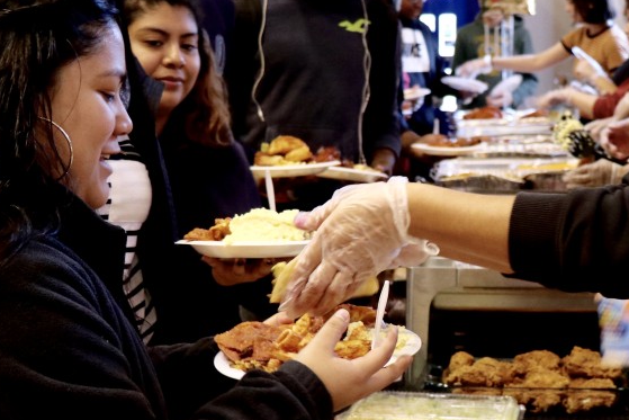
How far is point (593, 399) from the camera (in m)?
2.400
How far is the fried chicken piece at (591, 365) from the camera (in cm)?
252.9
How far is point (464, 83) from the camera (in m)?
7.301
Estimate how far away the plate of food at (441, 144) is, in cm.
549.2
